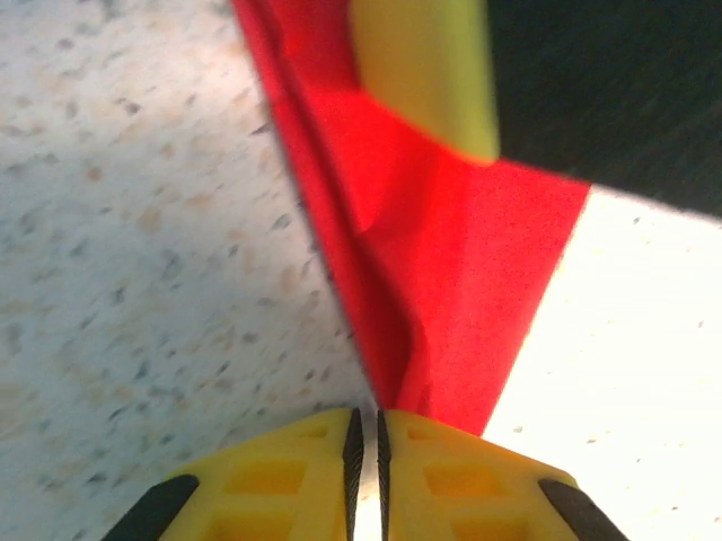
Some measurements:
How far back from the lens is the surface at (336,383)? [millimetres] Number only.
91
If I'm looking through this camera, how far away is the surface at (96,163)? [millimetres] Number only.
72
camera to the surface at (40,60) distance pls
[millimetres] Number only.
68
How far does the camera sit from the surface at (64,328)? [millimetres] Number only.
74
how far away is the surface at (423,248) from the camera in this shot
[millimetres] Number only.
89
